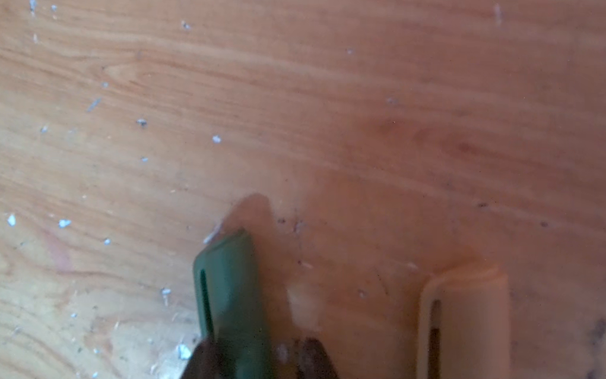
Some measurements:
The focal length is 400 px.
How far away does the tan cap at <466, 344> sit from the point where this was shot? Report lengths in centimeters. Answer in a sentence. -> The range from the camera to the tan cap at <466, 344> is 9.3 centimeters.
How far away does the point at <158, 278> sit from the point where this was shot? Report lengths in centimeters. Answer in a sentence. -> The range from the camera to the point at <158, 278> is 11.0 centimeters.
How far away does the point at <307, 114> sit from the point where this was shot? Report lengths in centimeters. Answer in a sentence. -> The range from the camera to the point at <307, 114> is 9.8 centimeters.
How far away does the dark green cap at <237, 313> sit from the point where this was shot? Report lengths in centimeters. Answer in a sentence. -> The range from the camera to the dark green cap at <237, 313> is 9.8 centimeters.
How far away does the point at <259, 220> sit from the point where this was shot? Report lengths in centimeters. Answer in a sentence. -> The range from the camera to the point at <259, 220> is 10.3 centimeters.
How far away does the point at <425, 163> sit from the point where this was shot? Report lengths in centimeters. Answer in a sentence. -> The range from the camera to the point at <425, 163> is 9.6 centimeters.
